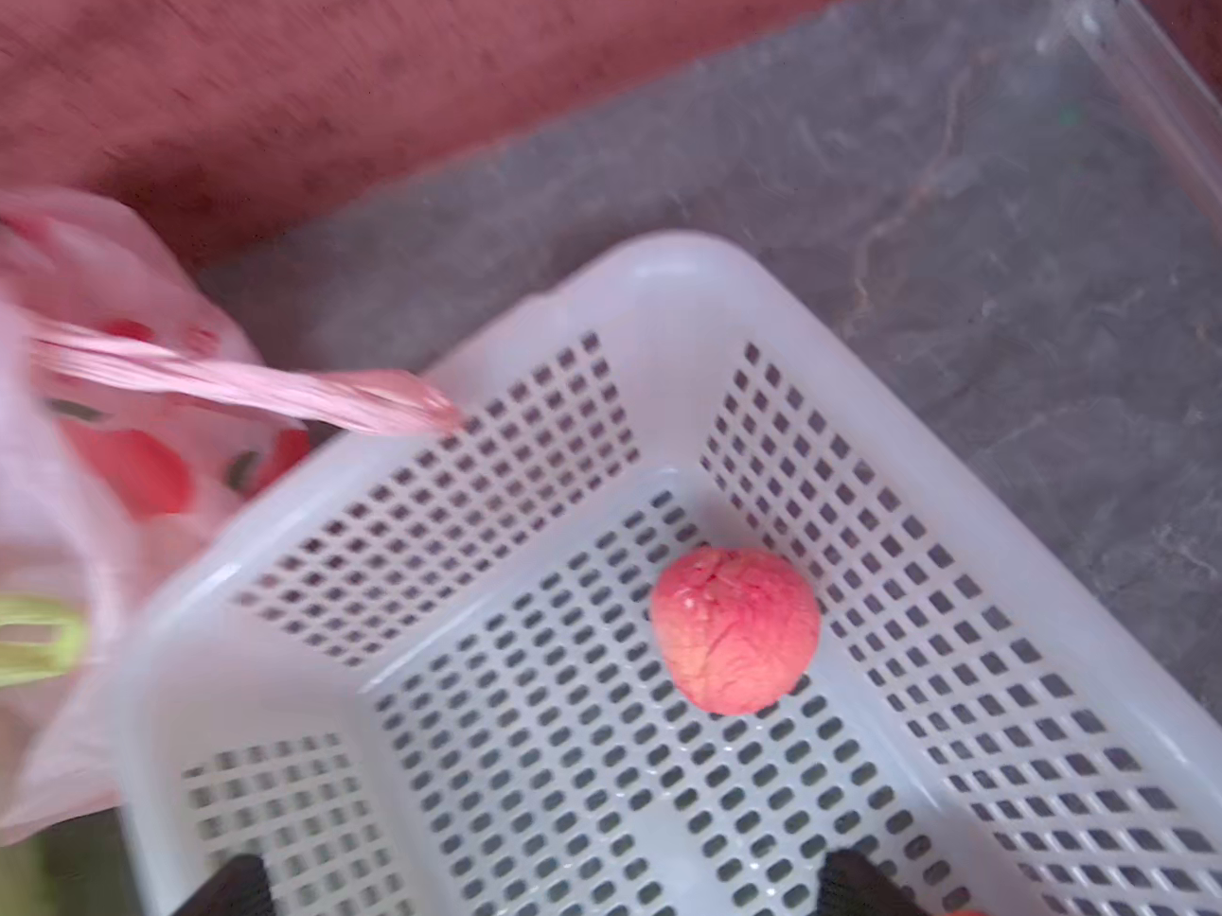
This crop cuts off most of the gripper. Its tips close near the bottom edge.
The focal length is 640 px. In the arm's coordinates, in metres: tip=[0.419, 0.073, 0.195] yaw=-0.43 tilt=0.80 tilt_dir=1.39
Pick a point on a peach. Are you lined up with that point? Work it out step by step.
Peach: pixel (734, 631)
Where the gripper would land if lowered vertically: (642, 802)
Error right in the picture ~ 0.038 m
Error up in the picture ~ 0.056 m
Picture right, in the arm's axes = (cos(yaw), sin(yaw)) = (cos(-0.43), sin(-0.43)) = (0.909, -0.417)
Picture up, in the arm's axes = (-sin(yaw), cos(yaw)) = (0.417, 0.909)
Move = error right * picture right + error up * picture up = 0.038 * (0.909, -0.417) + 0.056 * (0.417, 0.909) = (0.058, 0.035) m
New position = tip + move = (0.419, 0.073) + (0.058, 0.035) = (0.477, 0.108) m
Length of the move = sqrt(0.058**2 + 0.035**2) = 0.068 m
Lined up (within 0.02 m)? 0.068 >= 0.02, so no
